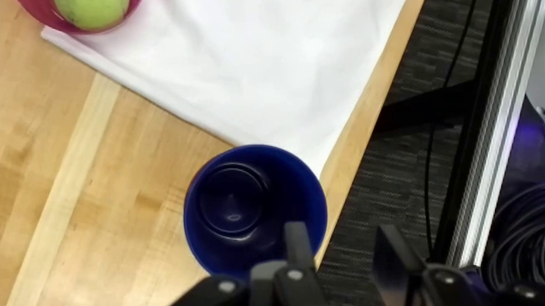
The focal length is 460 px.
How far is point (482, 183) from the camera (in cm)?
50.3
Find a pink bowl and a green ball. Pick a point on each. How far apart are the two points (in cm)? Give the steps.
Pink bowl: at (31, 2), depth: about 40.9 cm
Green ball: at (92, 3), depth: about 38.3 cm
Offset in the image plane: about 6.6 cm
Depth offset = 40.9 - 38.3 = 2.6 cm
Straight-line distance = sqrt(offset in the image plane^2 + depth offset^2) = sqrt(6.6^2 + 2.6^2) = 7.1 cm
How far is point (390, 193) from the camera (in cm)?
161.7
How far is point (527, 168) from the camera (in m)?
0.531
